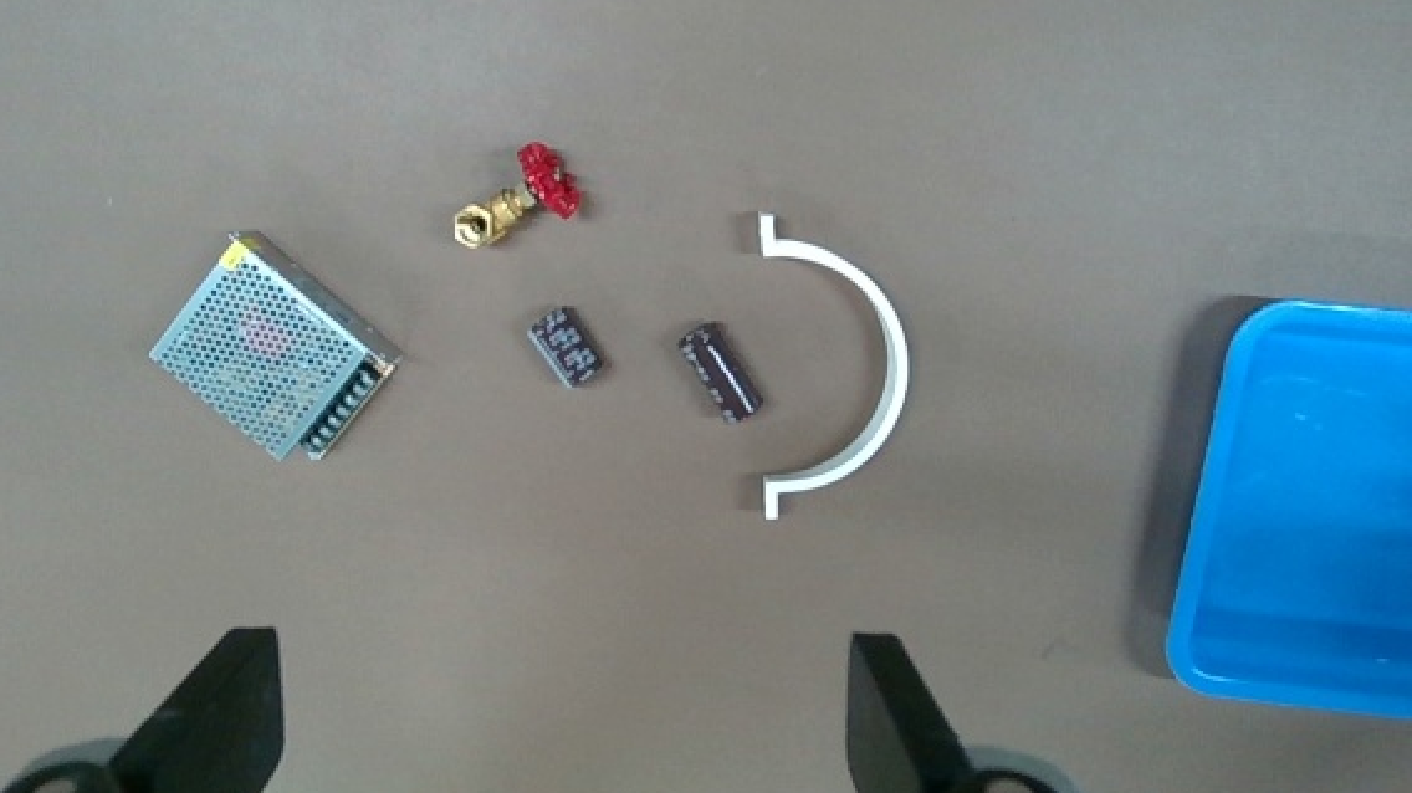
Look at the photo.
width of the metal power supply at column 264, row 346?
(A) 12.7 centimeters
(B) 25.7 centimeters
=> A
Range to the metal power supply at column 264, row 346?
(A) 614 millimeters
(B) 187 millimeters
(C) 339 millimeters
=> A
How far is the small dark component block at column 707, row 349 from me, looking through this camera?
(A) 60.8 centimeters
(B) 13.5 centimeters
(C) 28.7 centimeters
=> A
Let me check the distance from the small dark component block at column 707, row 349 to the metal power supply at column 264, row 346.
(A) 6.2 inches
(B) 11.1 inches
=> B
